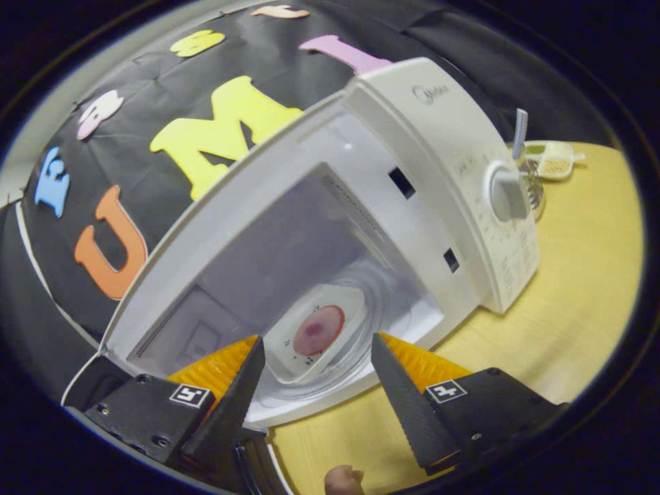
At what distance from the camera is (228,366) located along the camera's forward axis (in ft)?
0.297

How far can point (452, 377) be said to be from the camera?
7.8 centimetres

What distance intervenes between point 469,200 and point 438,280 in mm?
80

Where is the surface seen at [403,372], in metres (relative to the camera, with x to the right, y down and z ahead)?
(0.038, 0.069, 0.089)

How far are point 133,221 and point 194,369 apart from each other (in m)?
0.579

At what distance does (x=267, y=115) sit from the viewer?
432mm

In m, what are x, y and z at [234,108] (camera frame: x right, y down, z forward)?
(-0.225, -0.401, 0.417)

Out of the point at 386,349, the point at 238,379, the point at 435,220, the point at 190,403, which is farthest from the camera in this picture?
the point at 435,220

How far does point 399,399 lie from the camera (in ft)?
0.260

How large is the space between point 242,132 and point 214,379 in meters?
0.543

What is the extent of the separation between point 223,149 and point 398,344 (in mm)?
539

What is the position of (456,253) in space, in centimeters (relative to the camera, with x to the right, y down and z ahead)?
(10.6, 0.5, 16.5)

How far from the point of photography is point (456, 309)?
0.609 feet

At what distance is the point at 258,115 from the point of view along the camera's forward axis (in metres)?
0.429

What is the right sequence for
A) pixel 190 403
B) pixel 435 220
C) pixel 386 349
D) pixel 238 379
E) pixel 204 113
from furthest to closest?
pixel 204 113, pixel 435 220, pixel 386 349, pixel 238 379, pixel 190 403

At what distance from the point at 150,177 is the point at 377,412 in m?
0.697

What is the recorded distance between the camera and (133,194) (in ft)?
1.335

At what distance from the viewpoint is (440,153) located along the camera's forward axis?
0.110 meters

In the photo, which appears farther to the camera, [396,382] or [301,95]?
[301,95]

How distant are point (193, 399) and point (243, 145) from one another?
0.534 meters

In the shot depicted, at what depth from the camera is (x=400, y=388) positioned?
8.4 centimetres

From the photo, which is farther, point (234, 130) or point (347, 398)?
point (234, 130)

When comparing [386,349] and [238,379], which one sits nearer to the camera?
[238,379]
